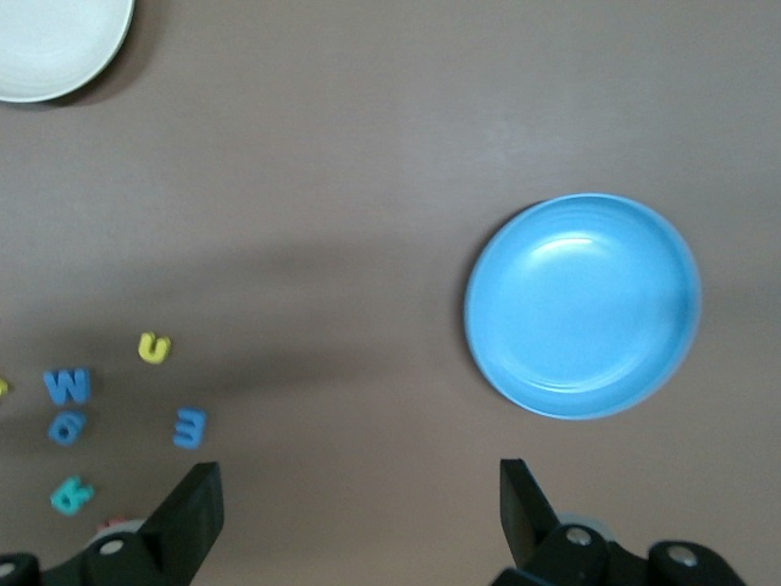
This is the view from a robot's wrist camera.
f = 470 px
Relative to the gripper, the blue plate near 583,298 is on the right.
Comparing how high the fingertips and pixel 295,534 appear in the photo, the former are higher.
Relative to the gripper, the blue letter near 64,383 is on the left.
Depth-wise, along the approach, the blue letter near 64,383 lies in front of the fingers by 10.5in.
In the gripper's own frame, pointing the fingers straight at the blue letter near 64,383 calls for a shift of 11.4in to the left and 2.1in down.
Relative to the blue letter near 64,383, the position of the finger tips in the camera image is lower.
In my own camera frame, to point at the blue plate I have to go up.
